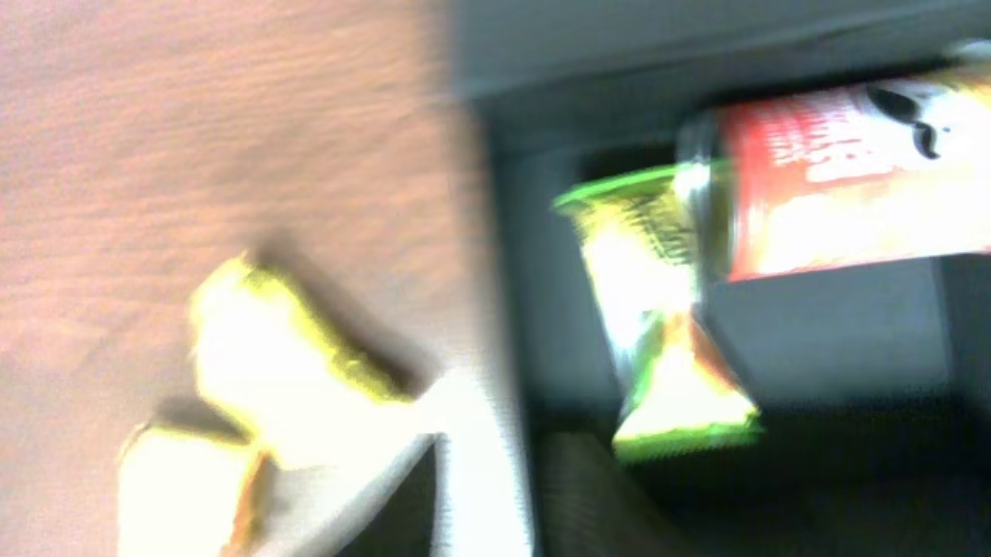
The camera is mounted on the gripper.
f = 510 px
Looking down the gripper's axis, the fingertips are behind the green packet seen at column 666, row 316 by 4.3 in.
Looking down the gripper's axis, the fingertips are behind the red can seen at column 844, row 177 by 3.6 in.
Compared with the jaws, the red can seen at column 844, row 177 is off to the right.
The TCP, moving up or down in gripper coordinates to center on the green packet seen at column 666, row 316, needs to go 1.3 in down.
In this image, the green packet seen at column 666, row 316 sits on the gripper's right.
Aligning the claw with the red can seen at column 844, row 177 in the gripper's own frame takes 4.5 in right and 1.2 in up.
